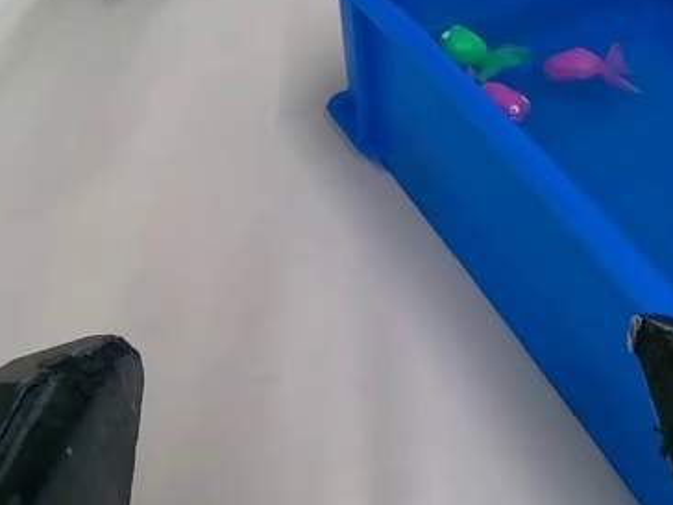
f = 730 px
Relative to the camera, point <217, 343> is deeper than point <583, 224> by 80 millimeters.
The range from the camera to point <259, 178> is 312 millimeters.
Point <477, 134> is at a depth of 223 millimeters.
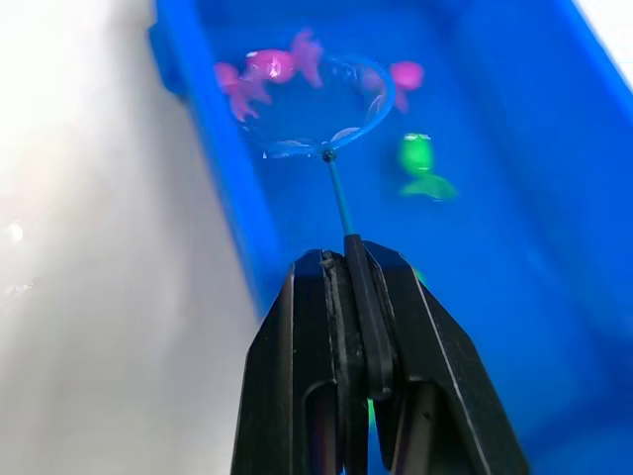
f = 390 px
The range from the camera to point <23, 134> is 178 millimeters.
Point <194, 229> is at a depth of 181 millimeters.
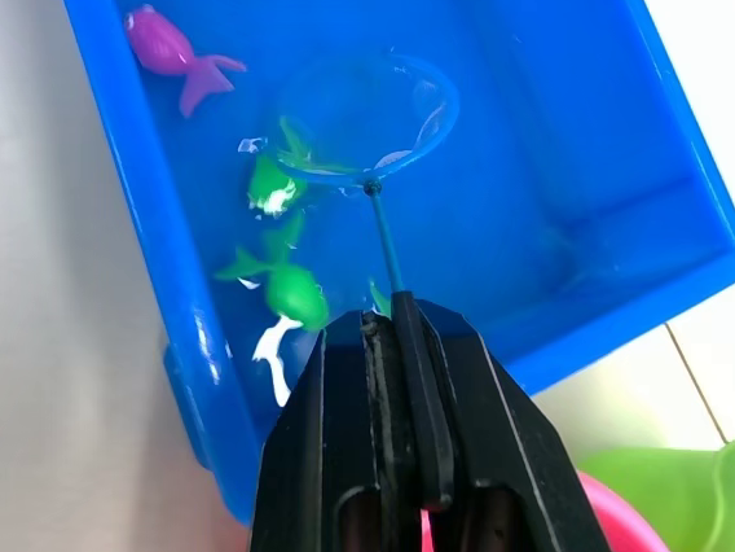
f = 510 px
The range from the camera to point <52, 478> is 158 millimeters.
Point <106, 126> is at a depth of 122 millimeters.
